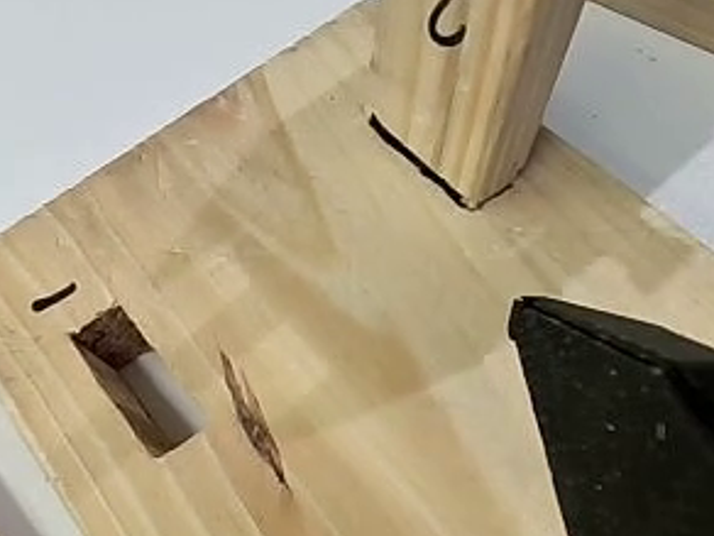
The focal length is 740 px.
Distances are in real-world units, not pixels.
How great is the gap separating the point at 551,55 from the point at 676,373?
0.10m

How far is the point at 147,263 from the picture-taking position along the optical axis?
164 mm

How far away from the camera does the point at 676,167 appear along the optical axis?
211 mm

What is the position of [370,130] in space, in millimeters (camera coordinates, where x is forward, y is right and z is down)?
(182, 3, -33)

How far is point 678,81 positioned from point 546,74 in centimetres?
8.4

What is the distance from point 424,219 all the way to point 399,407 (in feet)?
0.15

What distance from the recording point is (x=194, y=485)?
14.3cm

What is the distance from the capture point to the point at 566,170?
0.590ft

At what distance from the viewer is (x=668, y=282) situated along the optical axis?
0.17 m

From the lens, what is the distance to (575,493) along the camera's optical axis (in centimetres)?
8.7

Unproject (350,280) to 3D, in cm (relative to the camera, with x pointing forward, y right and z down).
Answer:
(16.4, -0.2, 0.3)

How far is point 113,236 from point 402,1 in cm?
8.2

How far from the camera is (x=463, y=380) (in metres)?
0.15

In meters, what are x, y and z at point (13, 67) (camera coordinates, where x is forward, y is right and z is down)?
(0.223, -0.109, -0.064)

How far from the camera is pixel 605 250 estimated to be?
0.17 m

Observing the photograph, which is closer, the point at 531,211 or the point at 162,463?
the point at 162,463

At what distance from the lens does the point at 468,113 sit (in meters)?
0.16
